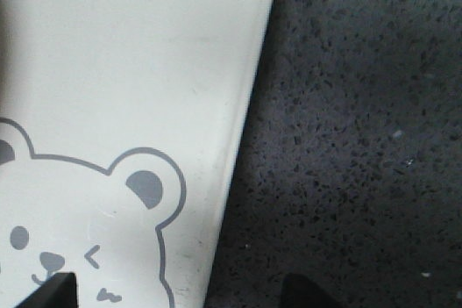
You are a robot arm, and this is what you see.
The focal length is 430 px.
Query: Distance between end-effector fingertips and the cream-white rectangular plastic tray?
Options: 2.0 cm | 4.3 cm | 9.2 cm
Result: 9.2 cm
